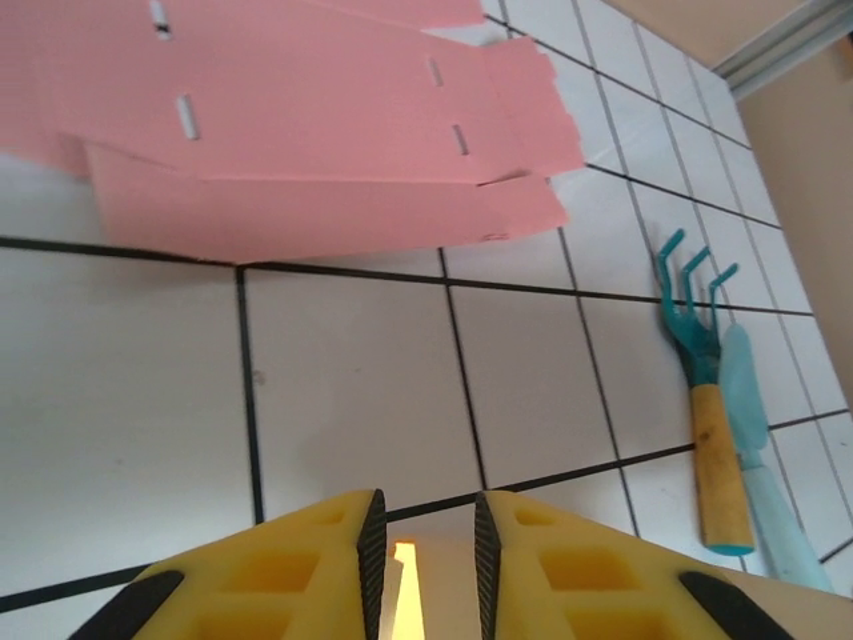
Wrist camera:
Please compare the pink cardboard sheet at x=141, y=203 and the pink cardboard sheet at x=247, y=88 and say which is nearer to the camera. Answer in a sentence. The pink cardboard sheet at x=141, y=203 is nearer.
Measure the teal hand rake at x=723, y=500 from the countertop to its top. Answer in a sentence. I'd say 2.3 centimeters.
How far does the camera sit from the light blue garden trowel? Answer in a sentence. It's roughly 32.7 centimeters from the lens.
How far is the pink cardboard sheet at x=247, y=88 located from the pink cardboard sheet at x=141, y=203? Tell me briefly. Just about 8.1 centimeters.
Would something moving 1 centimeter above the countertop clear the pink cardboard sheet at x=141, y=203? no
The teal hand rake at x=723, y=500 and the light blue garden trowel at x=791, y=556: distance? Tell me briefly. Straight line: 7.2 centimeters.
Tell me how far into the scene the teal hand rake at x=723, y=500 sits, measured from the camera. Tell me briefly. 30.7 centimeters from the camera.
